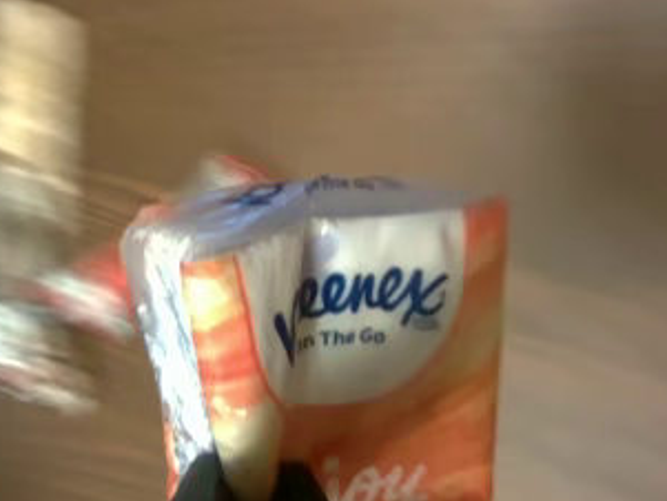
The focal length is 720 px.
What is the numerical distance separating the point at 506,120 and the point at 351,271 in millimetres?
216

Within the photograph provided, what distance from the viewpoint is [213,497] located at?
0.078 meters

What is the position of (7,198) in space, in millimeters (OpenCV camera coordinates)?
(-202, -32, 428)

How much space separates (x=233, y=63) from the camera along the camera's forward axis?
335mm

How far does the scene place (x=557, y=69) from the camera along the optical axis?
27.4 centimetres

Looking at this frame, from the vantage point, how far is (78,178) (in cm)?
40.1

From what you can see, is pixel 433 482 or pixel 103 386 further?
pixel 103 386

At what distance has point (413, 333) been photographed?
0.093 metres

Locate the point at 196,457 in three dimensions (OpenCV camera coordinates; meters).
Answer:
(-0.017, 0.026, 0.089)

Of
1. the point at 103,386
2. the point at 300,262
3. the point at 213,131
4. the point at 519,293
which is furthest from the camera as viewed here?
the point at 103,386

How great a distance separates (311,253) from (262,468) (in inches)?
1.00

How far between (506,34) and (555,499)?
7.68 inches

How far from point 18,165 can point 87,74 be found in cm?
8.2

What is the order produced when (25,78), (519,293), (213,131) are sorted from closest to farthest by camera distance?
(519,293)
(213,131)
(25,78)

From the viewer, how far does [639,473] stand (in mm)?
300

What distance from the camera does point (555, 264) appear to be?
293 mm

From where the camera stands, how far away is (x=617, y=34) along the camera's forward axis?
10.32 inches

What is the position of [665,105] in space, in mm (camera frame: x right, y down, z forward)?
(115, -51, 261)

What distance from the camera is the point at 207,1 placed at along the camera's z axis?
33.4cm

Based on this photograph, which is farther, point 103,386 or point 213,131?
point 103,386

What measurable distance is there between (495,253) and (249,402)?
3.8cm

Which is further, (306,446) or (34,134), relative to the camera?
(34,134)

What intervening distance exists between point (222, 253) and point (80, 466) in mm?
445
